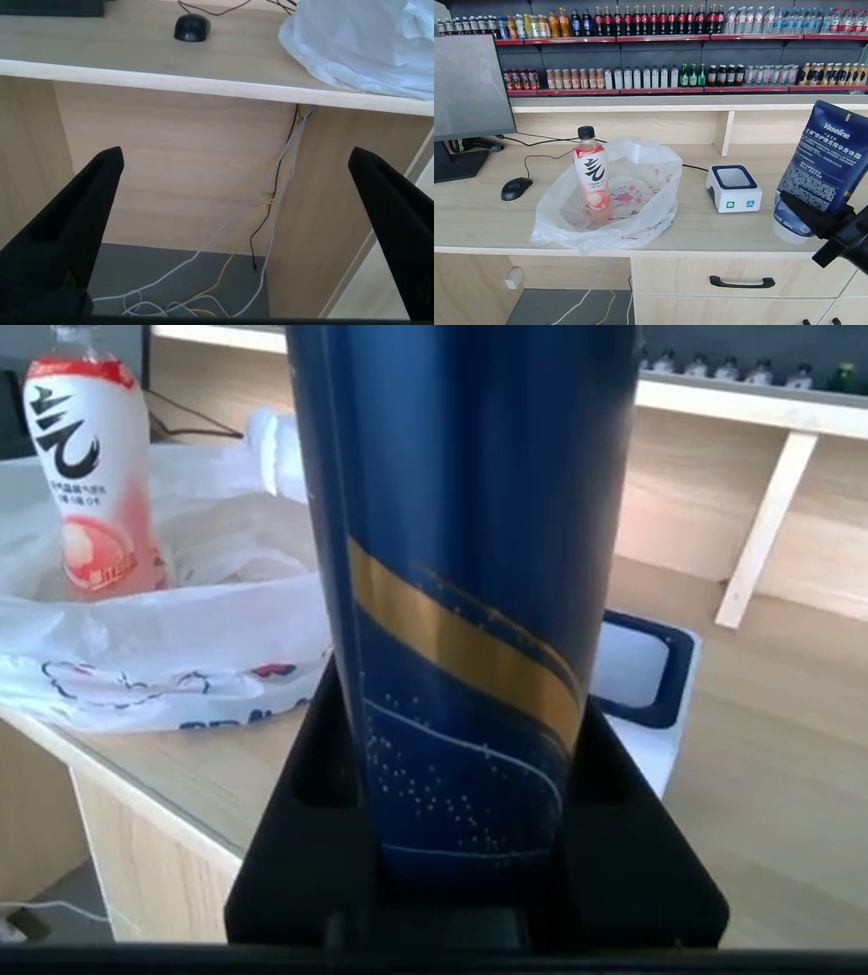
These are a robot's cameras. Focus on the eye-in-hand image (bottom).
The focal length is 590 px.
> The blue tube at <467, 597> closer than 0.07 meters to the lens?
Yes
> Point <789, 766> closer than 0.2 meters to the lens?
No
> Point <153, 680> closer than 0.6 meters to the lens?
Yes
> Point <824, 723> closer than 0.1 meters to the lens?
No
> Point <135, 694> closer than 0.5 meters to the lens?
Yes
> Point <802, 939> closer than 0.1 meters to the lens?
No
